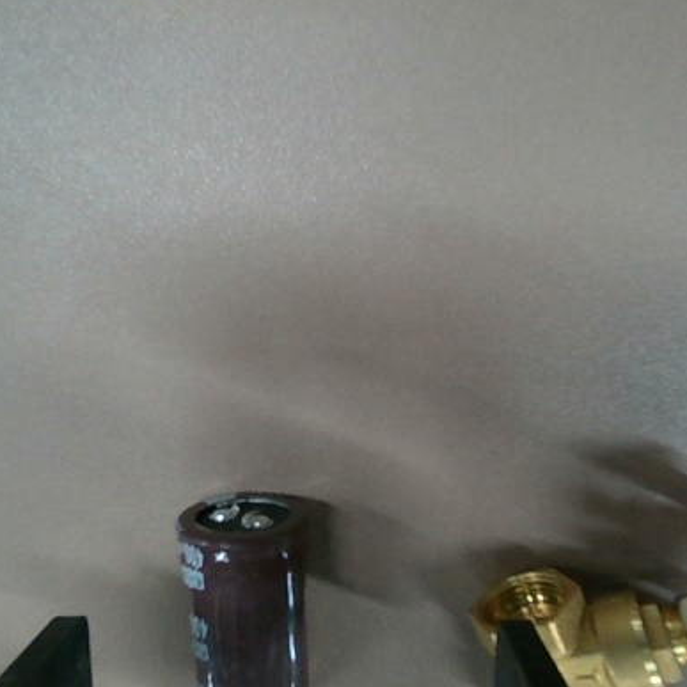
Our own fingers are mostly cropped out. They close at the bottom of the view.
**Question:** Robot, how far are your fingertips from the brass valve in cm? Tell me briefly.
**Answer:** Distance from the fingertips to the brass valve: 7cm.

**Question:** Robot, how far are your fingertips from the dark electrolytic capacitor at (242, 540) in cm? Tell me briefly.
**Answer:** Distance from the fingertips to the dark electrolytic capacitor: 4cm.

